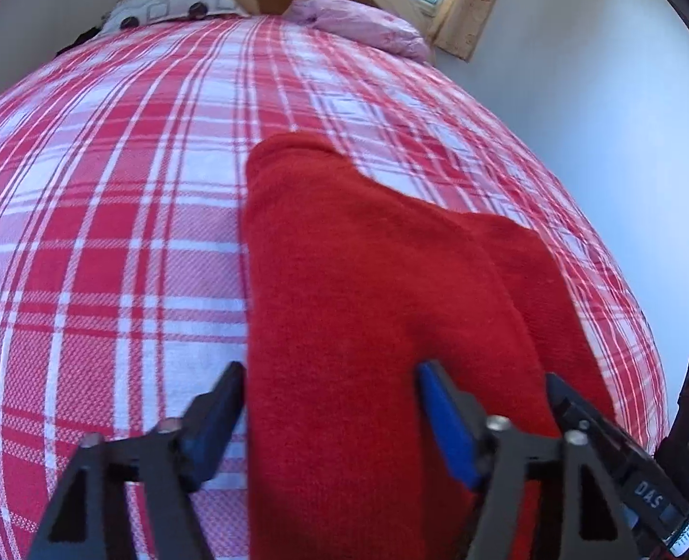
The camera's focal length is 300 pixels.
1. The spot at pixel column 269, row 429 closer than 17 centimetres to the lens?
Yes.
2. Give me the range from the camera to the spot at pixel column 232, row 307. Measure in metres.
Maybe 0.140 metres.
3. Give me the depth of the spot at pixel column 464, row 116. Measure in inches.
Close to 22.2 inches.
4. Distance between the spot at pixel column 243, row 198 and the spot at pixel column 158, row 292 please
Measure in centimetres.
Close to 8.7 centimetres.
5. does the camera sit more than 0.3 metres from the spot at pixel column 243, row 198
No.
